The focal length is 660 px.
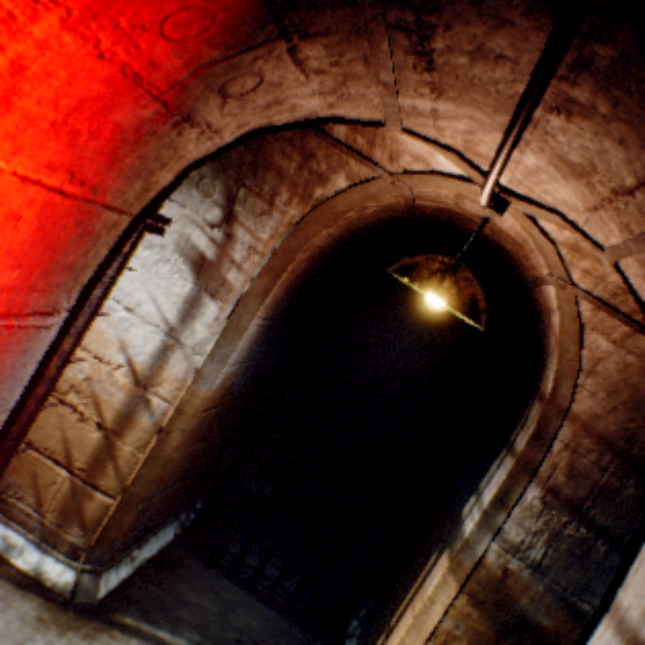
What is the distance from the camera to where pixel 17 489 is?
4014 millimetres

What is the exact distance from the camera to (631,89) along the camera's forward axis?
4.18ft

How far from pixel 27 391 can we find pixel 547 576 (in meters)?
2.83

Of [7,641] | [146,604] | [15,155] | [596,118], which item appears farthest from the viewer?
[146,604]

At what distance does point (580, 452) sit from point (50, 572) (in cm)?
308

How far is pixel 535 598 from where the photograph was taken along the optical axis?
138 inches

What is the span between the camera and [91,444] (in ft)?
12.9

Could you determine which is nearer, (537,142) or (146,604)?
(537,142)

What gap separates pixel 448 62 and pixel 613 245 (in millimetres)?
832

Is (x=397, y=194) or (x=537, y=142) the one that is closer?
(x=537, y=142)

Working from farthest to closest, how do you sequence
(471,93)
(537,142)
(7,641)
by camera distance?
1. (7,641)
2. (537,142)
3. (471,93)

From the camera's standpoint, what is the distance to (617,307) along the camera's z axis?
3.00 meters

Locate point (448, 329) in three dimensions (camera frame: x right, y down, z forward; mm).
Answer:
(1542, 89, 7706)

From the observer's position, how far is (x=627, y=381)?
3243 mm

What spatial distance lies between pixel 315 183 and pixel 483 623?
257cm

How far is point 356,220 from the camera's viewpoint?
3.92m

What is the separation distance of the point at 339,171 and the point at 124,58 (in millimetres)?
2108

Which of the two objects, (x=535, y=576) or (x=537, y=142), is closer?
(x=537, y=142)

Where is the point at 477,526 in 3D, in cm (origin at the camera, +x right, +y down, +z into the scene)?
(89, 116, 363)

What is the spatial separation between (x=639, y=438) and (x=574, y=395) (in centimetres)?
41

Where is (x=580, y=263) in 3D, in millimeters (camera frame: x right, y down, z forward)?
(1184, -265, 2894)

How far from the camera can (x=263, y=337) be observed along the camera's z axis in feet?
14.4

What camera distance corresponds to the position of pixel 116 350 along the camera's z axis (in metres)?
3.91
